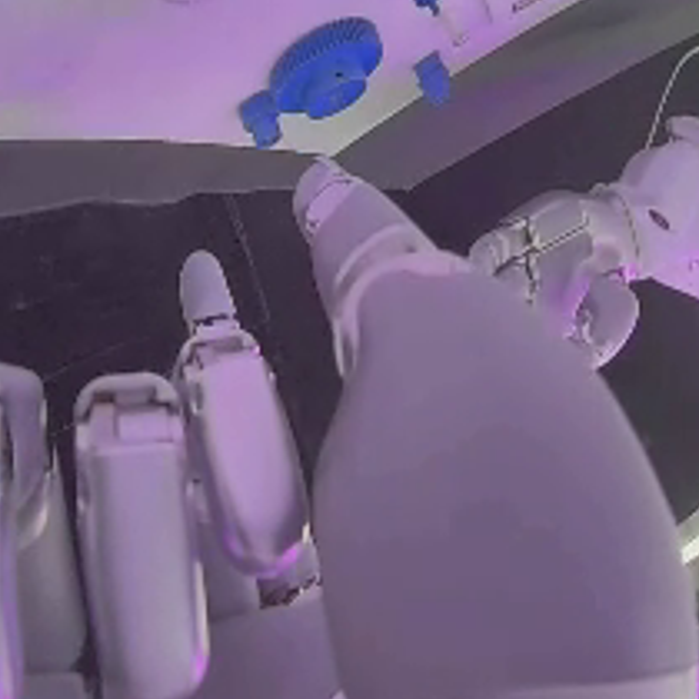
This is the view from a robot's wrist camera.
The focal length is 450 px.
- Depth-wise, point column 54, row 307 or point column 684, row 381: which comes first?
- point column 54, row 307
- Tell me how far into the scene point column 21, row 101 sits, measured from the camera.
- 5.0 in
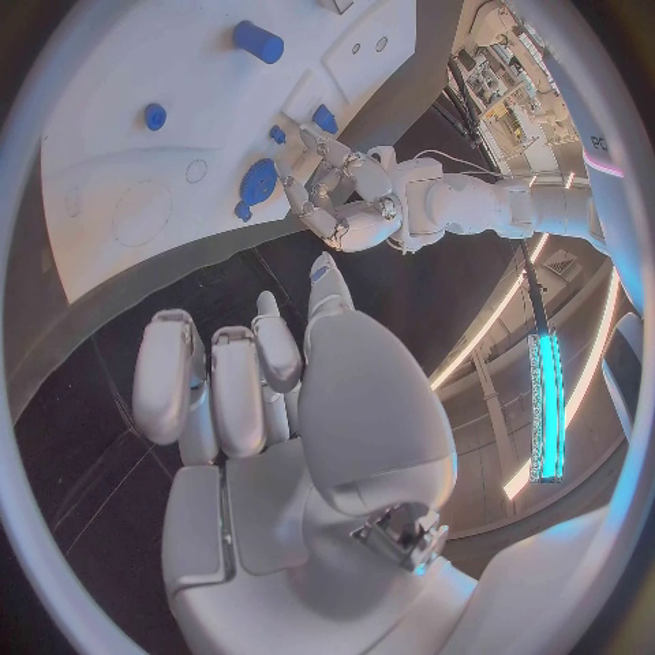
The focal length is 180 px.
- Depth-wise, point column 193, row 280 or point column 270, row 234: which comes first?
- point column 270, row 234
- Tell me how far into the scene point column 280, row 299 sits, measured from the camera.
- 35.3 in
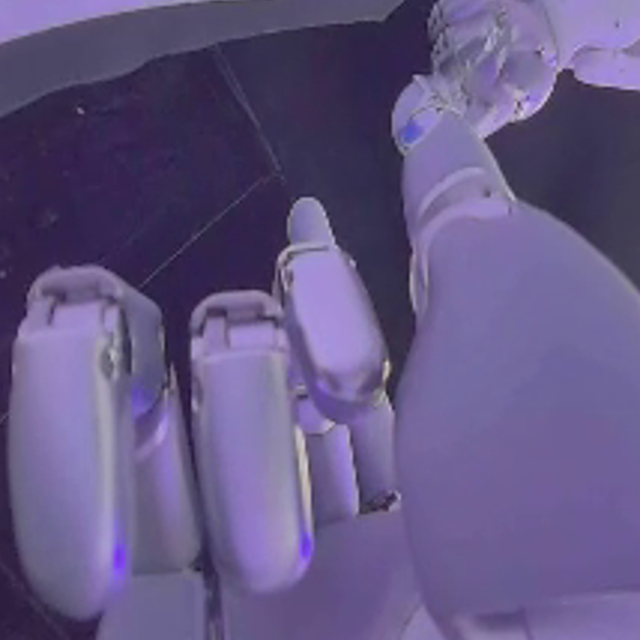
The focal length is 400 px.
- Depth-wise, point column 225, row 157 or point column 145, row 19: which comes first?
- point column 145, row 19
- Tell me how far into the scene point column 186, row 252 sits, measured from the camera.
- 30.2 in
